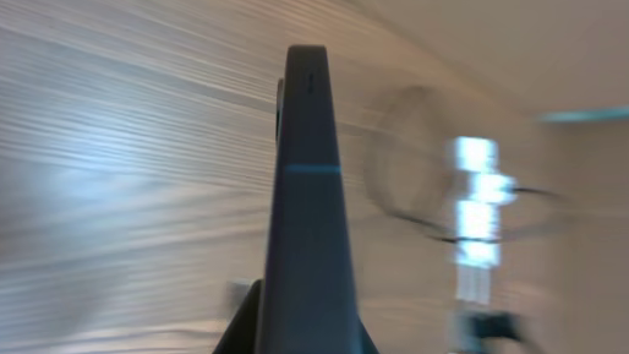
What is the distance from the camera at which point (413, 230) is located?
1.851 ft

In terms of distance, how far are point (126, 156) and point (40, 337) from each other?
14.1cm

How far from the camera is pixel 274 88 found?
40.5 cm

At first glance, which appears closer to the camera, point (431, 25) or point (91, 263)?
point (91, 263)

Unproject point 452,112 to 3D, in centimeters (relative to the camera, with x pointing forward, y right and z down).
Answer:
(64.2, 21.7, -10.3)

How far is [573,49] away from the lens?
1.977 feet

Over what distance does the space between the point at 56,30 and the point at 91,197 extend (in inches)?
4.96

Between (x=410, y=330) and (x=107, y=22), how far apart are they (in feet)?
1.676

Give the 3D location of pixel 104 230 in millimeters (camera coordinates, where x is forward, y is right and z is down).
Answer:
(295, -161, 41)

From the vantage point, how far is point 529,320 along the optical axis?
2.683ft

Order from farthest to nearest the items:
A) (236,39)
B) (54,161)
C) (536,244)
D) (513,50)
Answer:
(536,244)
(513,50)
(236,39)
(54,161)

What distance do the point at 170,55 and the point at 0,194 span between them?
165mm

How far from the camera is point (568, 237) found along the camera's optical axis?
959mm

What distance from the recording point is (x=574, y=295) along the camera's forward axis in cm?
93.9

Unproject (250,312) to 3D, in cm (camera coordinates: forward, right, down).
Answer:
(7.9, -1.3, 2.7)

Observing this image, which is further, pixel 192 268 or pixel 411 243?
pixel 411 243

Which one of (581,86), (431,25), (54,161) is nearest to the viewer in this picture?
(54,161)

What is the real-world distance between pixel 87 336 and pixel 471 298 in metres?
0.572

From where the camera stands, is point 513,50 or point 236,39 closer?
point 236,39

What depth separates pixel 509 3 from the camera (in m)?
0.489

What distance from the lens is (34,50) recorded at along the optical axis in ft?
0.864

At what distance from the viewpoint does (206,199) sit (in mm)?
352

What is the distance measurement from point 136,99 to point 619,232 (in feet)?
3.283
